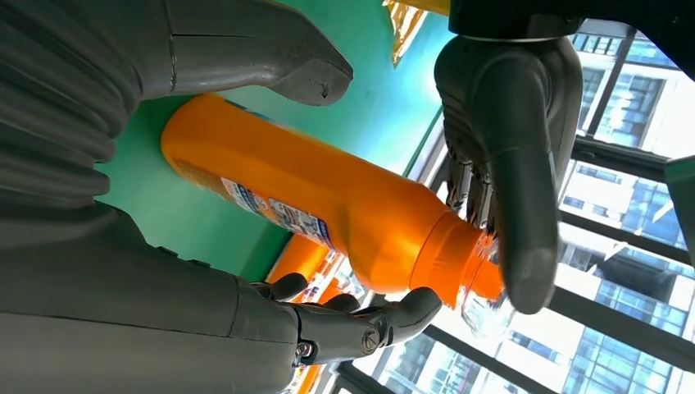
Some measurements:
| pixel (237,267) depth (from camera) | 43.0 centimetres |
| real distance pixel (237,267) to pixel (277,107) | 19.0 centimetres |
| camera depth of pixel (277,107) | 39.3 centimetres |
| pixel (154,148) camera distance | 29.2 centimetres |
